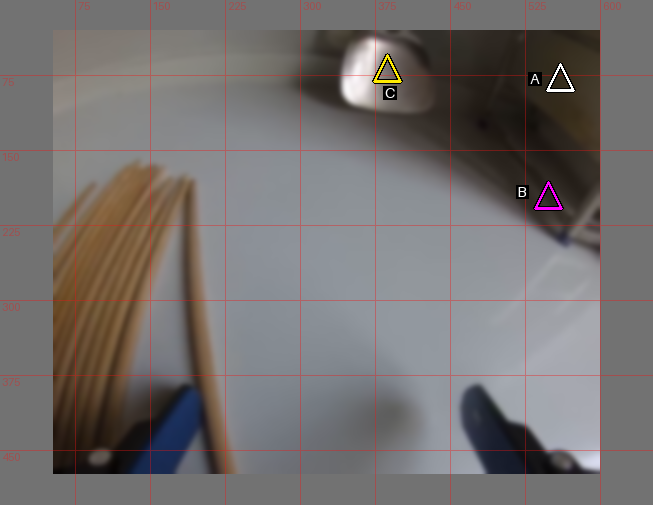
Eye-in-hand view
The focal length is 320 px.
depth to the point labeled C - 27.9 cm.
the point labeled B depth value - 23.4 cm.
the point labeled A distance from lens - 22.4 cm.
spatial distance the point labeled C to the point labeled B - 18.9 cm.
